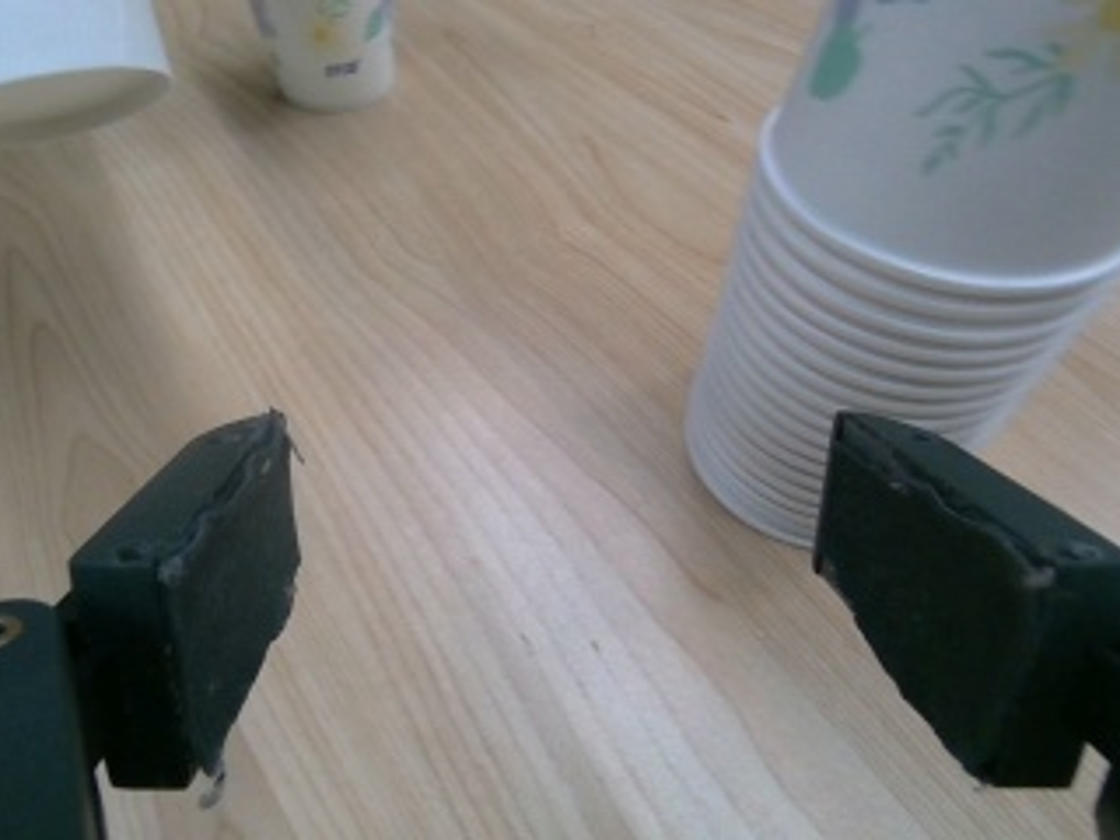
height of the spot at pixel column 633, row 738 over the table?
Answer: Measured up from the table, the spot at pixel column 633, row 738 is at 0 cm.
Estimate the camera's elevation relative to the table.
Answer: The camera is 18 cm above the table.
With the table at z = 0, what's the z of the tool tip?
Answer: The fingertips are 9 cm off the table.
